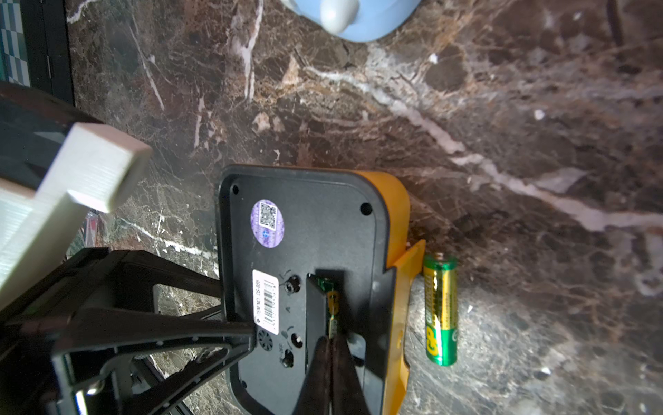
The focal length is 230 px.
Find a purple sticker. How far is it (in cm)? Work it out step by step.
Pixel: (268, 227)
Opposite edges: (262, 200), (272, 247)
Apparent size = √((272 − 262)² + (247 − 200)²) = 48 px
Real size ≈ 2.3 cm
Depth = focal length × real size ÷ apparent size = 230 × 2.3 ÷ 48 = 11.0 cm
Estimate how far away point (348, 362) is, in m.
0.077
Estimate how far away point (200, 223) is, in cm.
21.2
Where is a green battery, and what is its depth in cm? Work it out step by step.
Pixel: (438, 263)
Opposite edges: (439, 253), (441, 365)
Apparent size = √((441 − 439)² + (365 − 253)²) = 112 px
Real size ≈ 5.0 cm
Depth = focal length × real size ÷ apparent size = 230 × 5.0 ÷ 112 = 10.3 cm
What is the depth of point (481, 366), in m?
0.112
